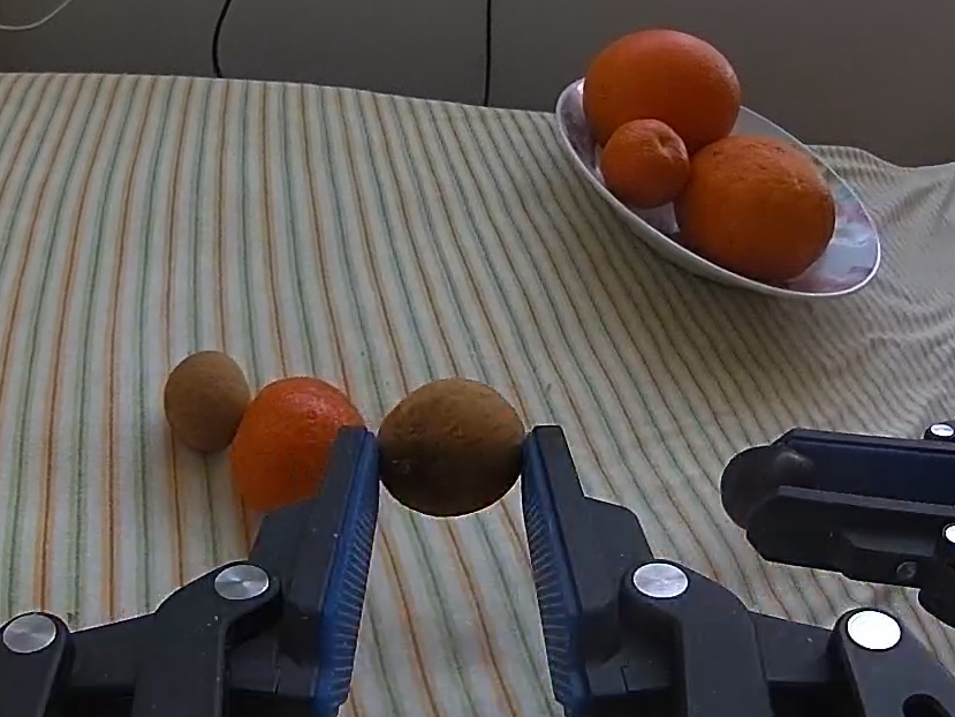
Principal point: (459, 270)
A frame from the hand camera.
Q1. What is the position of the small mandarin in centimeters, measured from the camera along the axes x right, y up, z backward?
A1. (7.8, 4.1, -27.6)

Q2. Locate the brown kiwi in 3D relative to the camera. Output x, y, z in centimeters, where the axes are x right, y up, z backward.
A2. (0.0, -3.0, -11.6)

